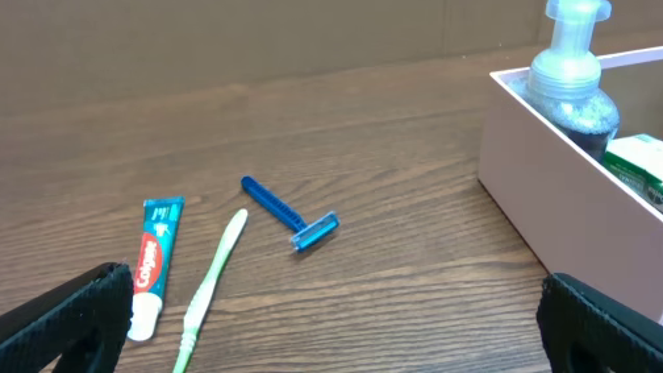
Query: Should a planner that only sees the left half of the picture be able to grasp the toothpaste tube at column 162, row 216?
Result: yes
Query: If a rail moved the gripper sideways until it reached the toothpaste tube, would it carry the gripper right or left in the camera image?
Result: left
